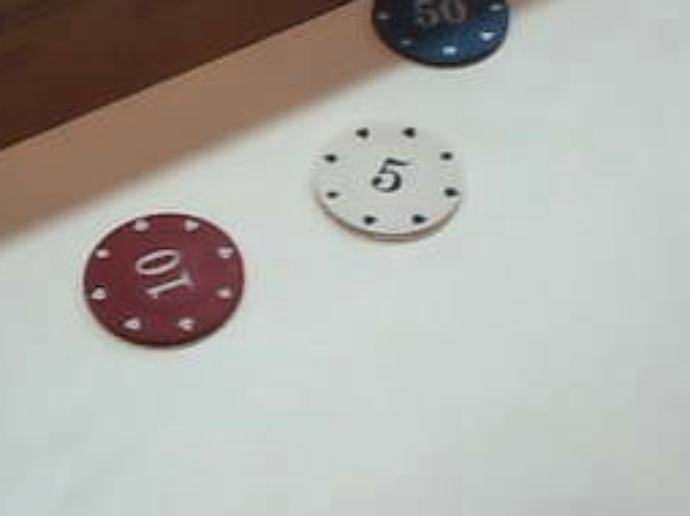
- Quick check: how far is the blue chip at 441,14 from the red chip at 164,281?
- around 0.12 metres
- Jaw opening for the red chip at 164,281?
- around 0.04 metres
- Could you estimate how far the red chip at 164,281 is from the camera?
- around 0.29 metres
